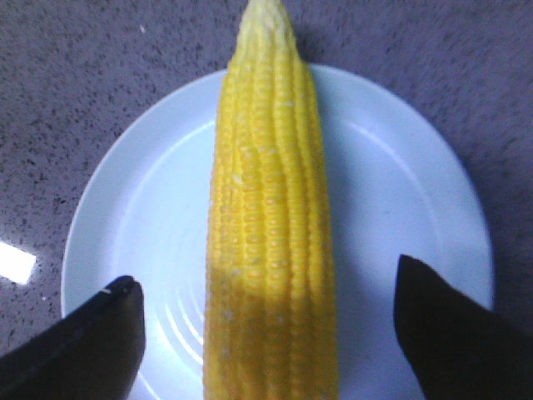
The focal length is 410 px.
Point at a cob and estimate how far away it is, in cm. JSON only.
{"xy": [271, 325], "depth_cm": 13.1}
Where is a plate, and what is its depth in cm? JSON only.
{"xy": [404, 197], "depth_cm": 17.5}
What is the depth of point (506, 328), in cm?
8.1
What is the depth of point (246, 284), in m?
0.136
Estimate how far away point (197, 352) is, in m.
0.185
